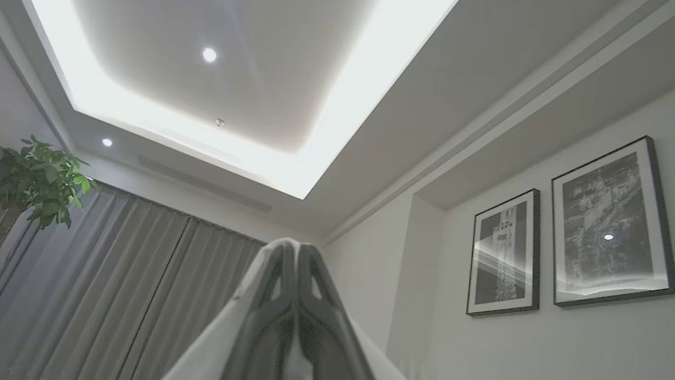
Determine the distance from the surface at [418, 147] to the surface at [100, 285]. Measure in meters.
~3.20 meters.
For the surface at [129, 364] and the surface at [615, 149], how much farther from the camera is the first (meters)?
~1.36 meters.
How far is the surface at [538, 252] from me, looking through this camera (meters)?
~1.66 meters.
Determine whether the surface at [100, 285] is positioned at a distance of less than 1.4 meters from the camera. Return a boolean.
False
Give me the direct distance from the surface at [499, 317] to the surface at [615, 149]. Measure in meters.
~0.86 meters.
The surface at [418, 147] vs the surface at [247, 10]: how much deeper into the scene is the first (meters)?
~0.46 meters.
